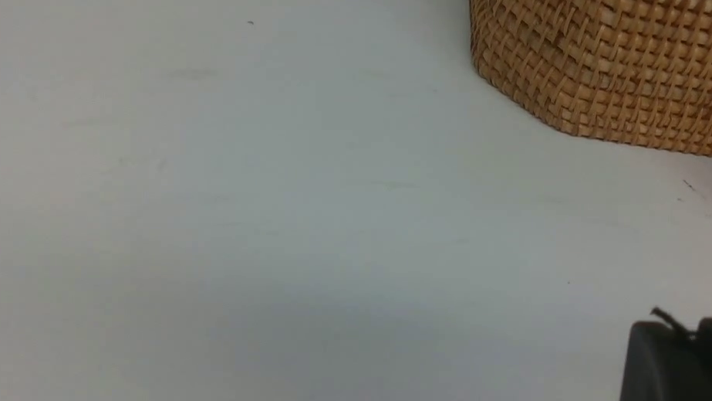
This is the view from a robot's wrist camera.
the surface at <420, 198>/the surface at <265, 389> closer to camera	surface at <265, 389>
closer: the surface at <312, 253> or the surface at <467, 14>	surface at <312, 253>
range to the surface at <177, 194> (inches)	10.4
nearest pick (the surface at <202, 378>, the surface at <244, 159>)	surface at <202, 378>
real distance the surface at <265, 389> to the surface at <420, 198> (inches)	4.1
